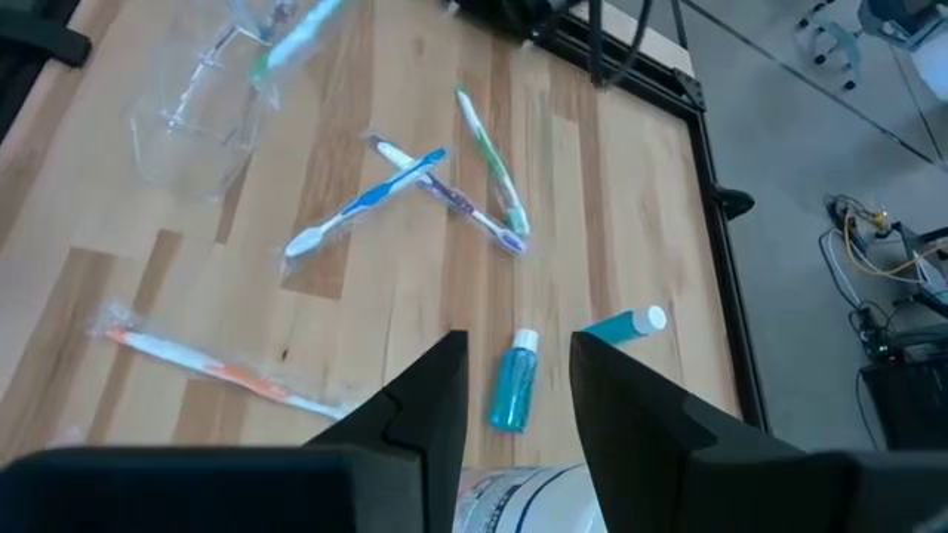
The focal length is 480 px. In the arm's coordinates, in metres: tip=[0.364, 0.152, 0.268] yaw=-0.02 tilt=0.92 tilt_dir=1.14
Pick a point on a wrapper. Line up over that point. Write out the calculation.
Wrapper: pixel (208, 367)
Where the gripper would land: (300, 451)
Error right in the picture ≈ -0.069 m
Error up in the picture ≈ 0.049 m
Picture right, in the arm's axes = (cos(yaw), sin(yaw)) = (cos(-0.02), sin(-0.02)) = (1.000, -0.020)
Picture up, in the arm's axes = (-sin(yaw), cos(yaw)) = (0.020, 1.000)
Move = error right · picture right + error up · picture up = -0.069 · (1.000, -0.020) + 0.049 · (0.020, 1.000) = (-0.068, 0.050) m
Goal = tip + move = (0.364, 0.152) + (-0.068, 0.050) = (0.296, 0.202) m
Distance to move = √((-0.068)² + 0.050²) = 0.084 m
Lined up already (within 0.02 m)? 0.084 ≥ 0.02, so no
